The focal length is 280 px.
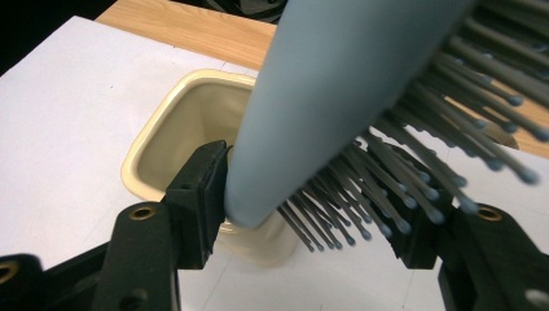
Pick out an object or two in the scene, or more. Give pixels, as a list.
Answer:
- pale blue hairbrush (336, 97)

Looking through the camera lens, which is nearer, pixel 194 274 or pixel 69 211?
pixel 194 274

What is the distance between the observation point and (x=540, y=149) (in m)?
0.243

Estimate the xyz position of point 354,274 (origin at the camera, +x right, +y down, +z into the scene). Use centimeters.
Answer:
(5.6, 8.3, 19.7)

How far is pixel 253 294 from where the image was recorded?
19.9cm

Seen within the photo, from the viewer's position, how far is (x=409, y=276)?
0.191 metres

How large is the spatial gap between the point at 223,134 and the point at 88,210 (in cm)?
15.4

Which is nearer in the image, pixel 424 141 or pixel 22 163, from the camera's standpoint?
pixel 424 141

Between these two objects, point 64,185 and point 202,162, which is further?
point 64,185

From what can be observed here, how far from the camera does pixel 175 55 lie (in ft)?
1.120

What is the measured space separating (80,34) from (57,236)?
0.958ft

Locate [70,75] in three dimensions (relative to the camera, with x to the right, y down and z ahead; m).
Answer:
(-0.253, -0.099, 0.347)

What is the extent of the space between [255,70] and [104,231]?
8.40 inches

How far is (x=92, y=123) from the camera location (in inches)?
11.88

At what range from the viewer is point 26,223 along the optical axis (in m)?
0.251

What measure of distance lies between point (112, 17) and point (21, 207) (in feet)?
1.038

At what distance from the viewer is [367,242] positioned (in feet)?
0.675

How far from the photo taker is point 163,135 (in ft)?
0.508
